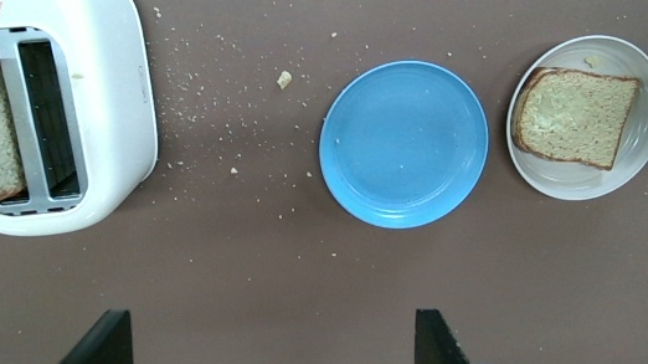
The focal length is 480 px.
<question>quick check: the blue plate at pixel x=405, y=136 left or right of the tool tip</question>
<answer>Right.</answer>
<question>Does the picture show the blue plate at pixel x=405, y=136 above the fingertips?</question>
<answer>Yes.</answer>
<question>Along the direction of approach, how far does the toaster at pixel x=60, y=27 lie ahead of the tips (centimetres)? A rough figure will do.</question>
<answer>21 cm.</answer>
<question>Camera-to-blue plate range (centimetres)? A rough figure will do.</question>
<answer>57 cm.</answer>
